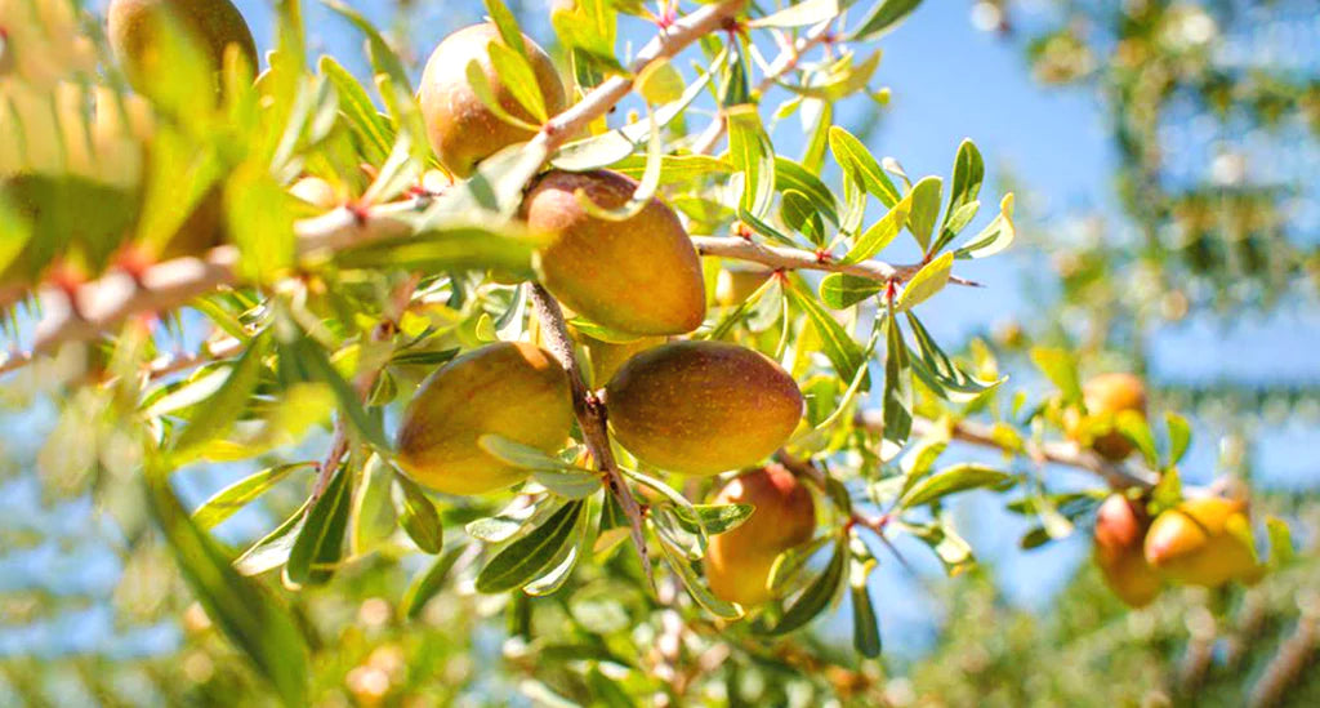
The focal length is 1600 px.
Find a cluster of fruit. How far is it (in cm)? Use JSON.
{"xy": [1172, 530], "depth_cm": 35.0}
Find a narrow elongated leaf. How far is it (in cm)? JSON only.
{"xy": [242, 493], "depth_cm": 27.5}
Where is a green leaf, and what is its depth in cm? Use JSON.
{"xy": [896, 388], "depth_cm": 27.5}
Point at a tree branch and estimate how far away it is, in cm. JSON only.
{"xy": [589, 414], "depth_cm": 25.2}
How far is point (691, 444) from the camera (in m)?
0.244
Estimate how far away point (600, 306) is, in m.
0.231
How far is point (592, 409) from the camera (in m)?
0.253
